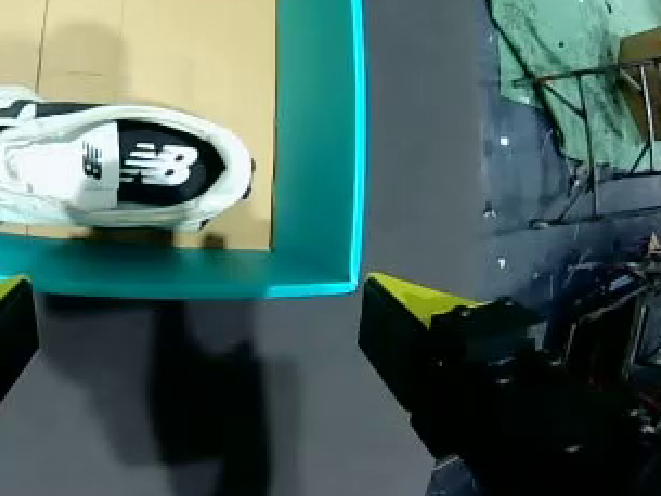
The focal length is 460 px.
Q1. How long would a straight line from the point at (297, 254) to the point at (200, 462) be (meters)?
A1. 0.243

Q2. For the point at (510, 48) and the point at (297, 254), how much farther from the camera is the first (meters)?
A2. 1.289

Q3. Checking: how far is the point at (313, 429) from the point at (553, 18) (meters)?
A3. 2.100

